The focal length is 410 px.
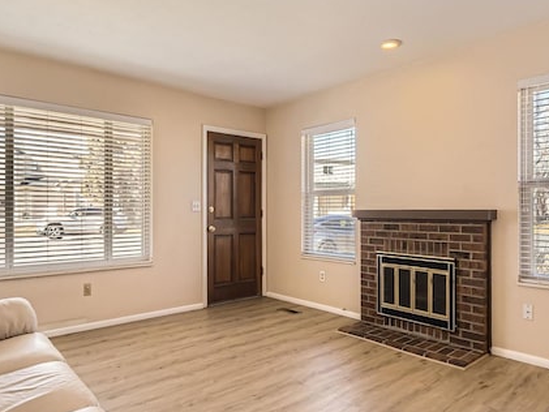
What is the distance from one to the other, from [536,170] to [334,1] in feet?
6.37

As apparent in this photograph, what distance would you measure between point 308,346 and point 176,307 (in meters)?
1.83

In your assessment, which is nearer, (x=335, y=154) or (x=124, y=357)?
(x=124, y=357)

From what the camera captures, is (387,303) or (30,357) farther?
(387,303)

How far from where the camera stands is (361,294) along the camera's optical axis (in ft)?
13.5

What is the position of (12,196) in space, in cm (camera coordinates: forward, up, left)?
(365, 8, 230)

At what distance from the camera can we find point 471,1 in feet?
8.78

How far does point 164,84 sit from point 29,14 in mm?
1632

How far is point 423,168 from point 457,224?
2.08 ft

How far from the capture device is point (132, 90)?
4.32 metres

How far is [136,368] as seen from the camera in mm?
3028

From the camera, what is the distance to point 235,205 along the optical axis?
5211mm

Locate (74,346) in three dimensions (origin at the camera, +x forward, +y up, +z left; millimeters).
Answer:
(3524, -1210, 1714)

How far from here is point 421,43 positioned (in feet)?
11.0

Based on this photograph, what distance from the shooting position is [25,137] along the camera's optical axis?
372 centimetres

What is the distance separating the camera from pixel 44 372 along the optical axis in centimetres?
188

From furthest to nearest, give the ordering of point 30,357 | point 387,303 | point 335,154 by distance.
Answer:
1. point 335,154
2. point 387,303
3. point 30,357

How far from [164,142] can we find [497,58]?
3317mm

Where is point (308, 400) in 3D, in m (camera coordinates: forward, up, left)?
(2.49, -1.21, -0.21)

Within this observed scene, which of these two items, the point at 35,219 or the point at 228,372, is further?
the point at 35,219

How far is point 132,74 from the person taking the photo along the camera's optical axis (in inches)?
165

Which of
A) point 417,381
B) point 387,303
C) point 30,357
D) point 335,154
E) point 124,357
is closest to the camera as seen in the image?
point 30,357

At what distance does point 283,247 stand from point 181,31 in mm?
2901
